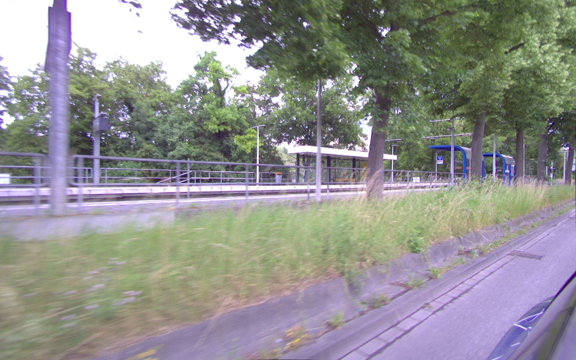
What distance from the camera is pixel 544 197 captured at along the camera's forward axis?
1091 cm

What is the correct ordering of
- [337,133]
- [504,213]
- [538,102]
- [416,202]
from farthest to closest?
[337,133], [538,102], [504,213], [416,202]

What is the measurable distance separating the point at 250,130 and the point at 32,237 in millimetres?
21413

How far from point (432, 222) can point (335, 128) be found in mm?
23068

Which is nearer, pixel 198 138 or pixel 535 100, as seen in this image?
pixel 535 100

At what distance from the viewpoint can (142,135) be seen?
78.1ft

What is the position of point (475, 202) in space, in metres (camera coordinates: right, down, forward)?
(4.87, 0.64, 7.59)

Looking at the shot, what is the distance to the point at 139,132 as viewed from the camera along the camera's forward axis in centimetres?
2388

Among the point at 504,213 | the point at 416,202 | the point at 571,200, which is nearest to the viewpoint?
the point at 416,202

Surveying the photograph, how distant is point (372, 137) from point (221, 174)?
572 inches

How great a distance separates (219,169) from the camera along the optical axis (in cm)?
2389

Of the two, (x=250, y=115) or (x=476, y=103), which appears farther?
(x=250, y=115)

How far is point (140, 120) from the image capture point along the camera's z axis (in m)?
23.4

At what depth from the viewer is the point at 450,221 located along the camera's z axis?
6.21 meters

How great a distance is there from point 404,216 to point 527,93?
10.5 metres

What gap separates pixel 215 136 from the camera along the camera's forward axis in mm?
26027

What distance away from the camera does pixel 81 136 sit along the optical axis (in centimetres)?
2220

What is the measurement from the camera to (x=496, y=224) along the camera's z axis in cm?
718

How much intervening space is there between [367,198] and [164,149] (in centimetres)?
2054

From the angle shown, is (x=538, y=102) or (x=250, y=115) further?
(x=250, y=115)

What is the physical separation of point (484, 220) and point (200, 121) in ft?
70.4

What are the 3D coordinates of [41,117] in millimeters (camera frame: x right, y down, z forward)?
(-20050, -4730, 24584)

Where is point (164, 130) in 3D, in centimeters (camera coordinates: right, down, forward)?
(-918, -340, 2291)
